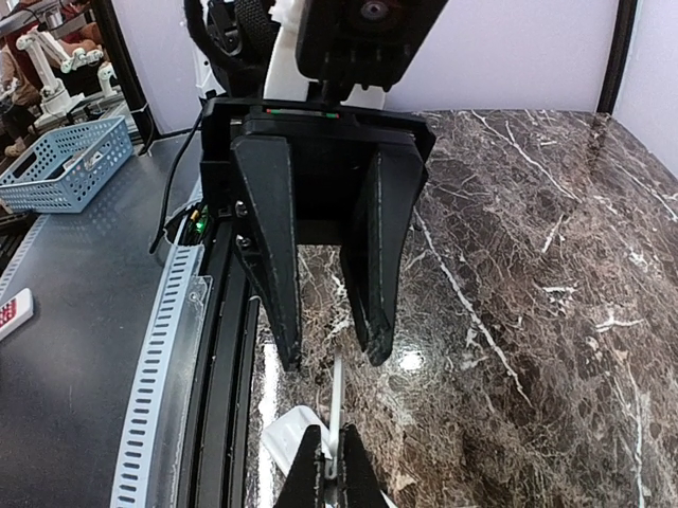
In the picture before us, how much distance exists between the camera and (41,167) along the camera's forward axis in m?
0.638

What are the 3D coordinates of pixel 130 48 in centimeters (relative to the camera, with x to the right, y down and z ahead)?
(-37.3, -38.9, 53.6)

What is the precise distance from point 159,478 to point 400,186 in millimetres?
299

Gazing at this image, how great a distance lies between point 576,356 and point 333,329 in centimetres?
23.9

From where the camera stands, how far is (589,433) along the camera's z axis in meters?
0.228

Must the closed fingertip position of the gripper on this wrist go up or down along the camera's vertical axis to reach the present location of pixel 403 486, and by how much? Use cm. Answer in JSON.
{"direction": "down", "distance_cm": 12.4}

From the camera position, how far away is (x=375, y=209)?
4.98 inches

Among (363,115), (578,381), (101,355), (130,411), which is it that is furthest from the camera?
(101,355)

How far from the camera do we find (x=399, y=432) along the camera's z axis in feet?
0.868

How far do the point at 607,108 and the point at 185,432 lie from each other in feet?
3.188

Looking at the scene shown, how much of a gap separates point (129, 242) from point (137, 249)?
0.025m

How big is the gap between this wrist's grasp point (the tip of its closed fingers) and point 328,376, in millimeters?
220

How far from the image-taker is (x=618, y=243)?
359 mm

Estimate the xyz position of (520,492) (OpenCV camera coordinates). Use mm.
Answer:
(148, 184, 212)

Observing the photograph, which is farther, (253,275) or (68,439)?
(68,439)

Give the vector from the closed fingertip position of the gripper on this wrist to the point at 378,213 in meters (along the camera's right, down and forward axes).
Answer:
(0.017, -0.066, 0.032)

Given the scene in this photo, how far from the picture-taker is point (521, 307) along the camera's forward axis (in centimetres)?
32.5

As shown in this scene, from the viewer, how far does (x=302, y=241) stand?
17.6cm

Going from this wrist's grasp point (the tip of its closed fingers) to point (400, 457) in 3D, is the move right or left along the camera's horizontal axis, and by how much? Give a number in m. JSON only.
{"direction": "right", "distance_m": 0.056}

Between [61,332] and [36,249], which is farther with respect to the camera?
[36,249]

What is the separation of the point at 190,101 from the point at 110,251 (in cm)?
35.5

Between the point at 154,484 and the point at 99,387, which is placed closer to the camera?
the point at 154,484

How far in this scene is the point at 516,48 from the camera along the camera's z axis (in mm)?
565

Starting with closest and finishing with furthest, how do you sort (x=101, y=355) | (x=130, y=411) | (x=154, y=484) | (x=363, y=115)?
(x=363, y=115)
(x=154, y=484)
(x=130, y=411)
(x=101, y=355)

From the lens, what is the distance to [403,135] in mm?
139

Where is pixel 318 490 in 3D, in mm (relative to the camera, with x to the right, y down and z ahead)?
(-2, 49, 64)

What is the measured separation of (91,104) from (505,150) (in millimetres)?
1167
